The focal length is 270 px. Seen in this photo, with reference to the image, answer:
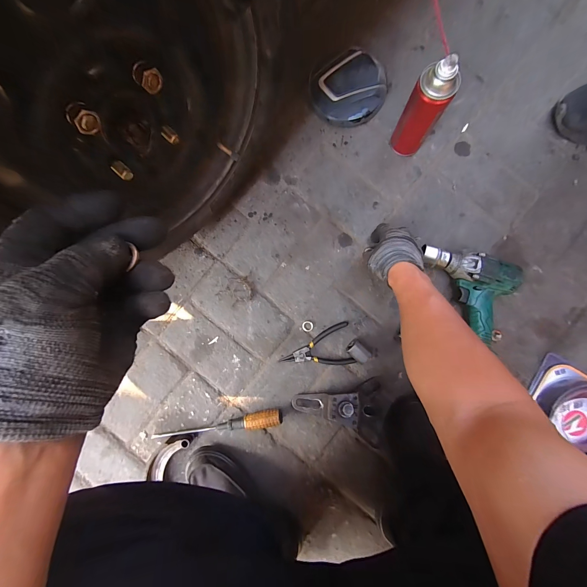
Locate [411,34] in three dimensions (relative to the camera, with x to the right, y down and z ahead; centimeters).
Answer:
(23.8, -52.2, 54.2)

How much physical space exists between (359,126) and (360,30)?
0.648 feet

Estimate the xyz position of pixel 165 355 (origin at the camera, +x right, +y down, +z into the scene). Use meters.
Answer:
(-0.253, 0.122, 0.531)

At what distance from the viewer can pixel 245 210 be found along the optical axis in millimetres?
539

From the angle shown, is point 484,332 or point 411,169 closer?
point 484,332

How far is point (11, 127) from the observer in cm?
20.2

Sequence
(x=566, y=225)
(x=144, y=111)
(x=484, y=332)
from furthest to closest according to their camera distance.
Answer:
(x=566, y=225)
(x=484, y=332)
(x=144, y=111)

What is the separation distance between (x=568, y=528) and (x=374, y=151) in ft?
1.862

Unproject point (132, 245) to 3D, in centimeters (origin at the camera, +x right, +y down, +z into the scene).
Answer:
(-10.7, -3.2, 17.9)

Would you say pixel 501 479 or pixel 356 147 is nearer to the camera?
pixel 501 479

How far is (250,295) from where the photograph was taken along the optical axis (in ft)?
1.725

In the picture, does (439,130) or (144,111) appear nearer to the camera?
(144,111)

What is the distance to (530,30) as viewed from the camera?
0.534 meters

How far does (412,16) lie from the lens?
541 mm

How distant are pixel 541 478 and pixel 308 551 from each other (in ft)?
1.703

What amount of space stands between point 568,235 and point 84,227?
755 mm

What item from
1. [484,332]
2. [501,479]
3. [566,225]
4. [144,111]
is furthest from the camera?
[566,225]

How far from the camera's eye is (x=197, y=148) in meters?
0.369

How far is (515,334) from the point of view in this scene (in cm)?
51.7

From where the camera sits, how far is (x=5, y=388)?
118 mm

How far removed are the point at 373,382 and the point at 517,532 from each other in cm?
34.9

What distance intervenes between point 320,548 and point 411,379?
16.97 inches

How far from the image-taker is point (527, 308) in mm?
521
